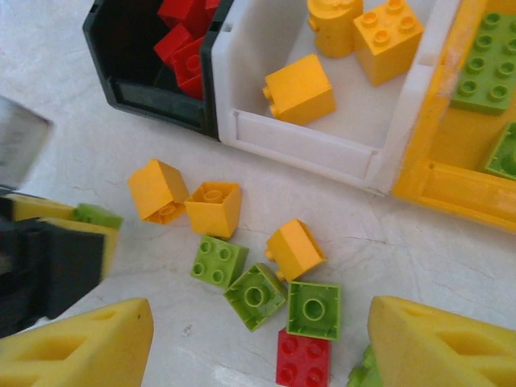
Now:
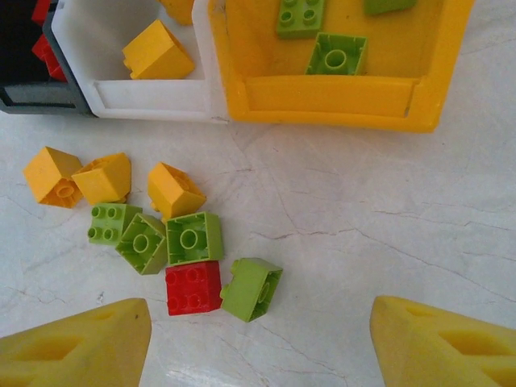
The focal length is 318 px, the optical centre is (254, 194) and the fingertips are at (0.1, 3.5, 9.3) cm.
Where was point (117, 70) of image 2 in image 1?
[255, 98]
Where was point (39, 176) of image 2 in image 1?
[145, 190]
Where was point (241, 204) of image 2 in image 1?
[368, 278]
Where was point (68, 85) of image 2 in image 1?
[202, 104]
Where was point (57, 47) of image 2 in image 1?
[208, 68]
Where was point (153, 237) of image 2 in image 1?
[269, 294]
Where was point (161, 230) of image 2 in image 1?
[282, 291]
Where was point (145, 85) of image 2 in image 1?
[295, 131]
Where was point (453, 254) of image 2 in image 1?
out of view
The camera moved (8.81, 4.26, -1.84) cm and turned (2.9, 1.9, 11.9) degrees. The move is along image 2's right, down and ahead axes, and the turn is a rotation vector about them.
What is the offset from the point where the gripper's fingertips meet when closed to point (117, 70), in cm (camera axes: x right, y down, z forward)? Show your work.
In image 1: (255, 98)
Lens distortion: small
With the camera's turn undone = (255, 98) rotated by (-2.9, -1.9, -11.9) degrees = (227, 118)
Parallax in x = 227 − 117 = 110 px
Pixels from centre = 227 − 254 = -27 px
Depth = (focal length × move right − pixels from centre × move ahead) ÷ parallax = (318 × 8.81 − (-27) × (-1.84)) ÷ 110 = (2801.58 − 49.68) ÷ 110 = 2751.9 ÷ 110 = 25.0 cm
Right of the camera ≈ -10.9 cm
Down from the camera ≈ -9.9 cm
Offset = (right, down, depth) − fingertips = (-10.9, -9.9, 25.0) − (0.1, 3.5, 9.3) = (-11.0, -13.4, 15.7) cm
Between the fingers? no
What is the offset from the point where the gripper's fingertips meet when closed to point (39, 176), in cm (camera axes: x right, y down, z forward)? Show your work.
In image 1: (145, 190)
Lens distortion: small
With the camera's turn undone = (145, 190) rotated by (-2.9, -1.9, -11.9) degrees = (136, 230)
Parallax in x = 136 − 39 = 97 px
Pixels from centre = 136 − 254 = -118 px
Depth = (focal length × move right − pixels from centre × move ahead) ÷ parallax = (318 × 8.81 − (-118) × (-1.84)) ÷ 97 = (2801.58 − 217.12) ÷ 97 = 2584.46 ÷ 97 = 26.6 cm
Right of the camera ≈ -18.2 cm
Down from the camera ≈ -1.6 cm
Offset = (right, down, depth) − fingertips = (-18.2, -1.6, 26.6) − (0.1, 3.5, 9.3) = (-18.3, -5.1, 17.3) cm
Between the fingers? no
